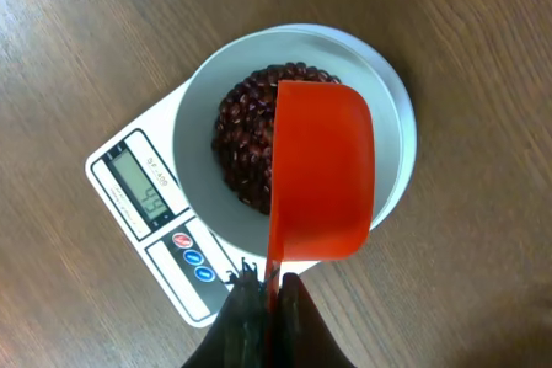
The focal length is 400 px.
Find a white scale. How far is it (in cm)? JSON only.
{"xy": [189, 259], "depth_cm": 28.8}
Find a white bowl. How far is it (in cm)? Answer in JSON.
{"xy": [280, 46], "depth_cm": 21.8}
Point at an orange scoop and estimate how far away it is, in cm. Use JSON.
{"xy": [323, 145], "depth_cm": 10.7}
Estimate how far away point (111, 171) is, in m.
0.292
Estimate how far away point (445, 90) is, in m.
0.275
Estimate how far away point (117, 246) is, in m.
0.317
